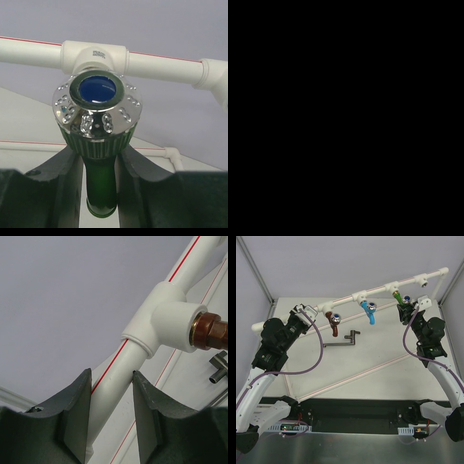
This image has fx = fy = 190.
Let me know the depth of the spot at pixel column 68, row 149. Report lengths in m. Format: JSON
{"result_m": 0.107}
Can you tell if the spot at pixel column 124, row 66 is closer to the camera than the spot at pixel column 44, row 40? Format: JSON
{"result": true}
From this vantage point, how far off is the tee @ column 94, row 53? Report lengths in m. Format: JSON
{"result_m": 0.170}
